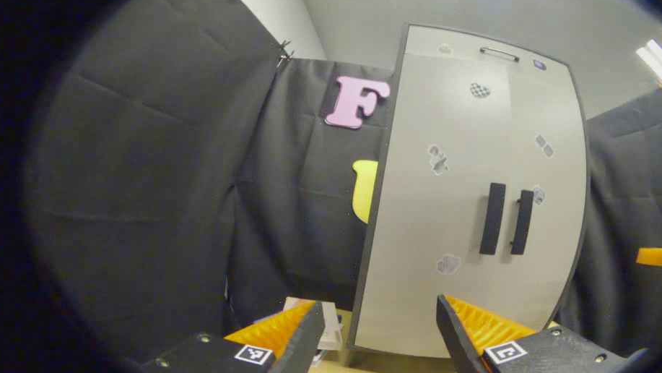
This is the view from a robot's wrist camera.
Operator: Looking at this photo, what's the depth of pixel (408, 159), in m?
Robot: roughly 0.478m
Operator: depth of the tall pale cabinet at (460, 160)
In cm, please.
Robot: roughly 43.5cm
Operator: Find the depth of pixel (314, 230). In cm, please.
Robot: roughly 109.1cm
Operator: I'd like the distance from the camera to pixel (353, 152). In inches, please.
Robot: roughly 44.5in
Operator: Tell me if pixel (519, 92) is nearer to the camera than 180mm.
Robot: no
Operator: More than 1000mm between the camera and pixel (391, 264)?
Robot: no
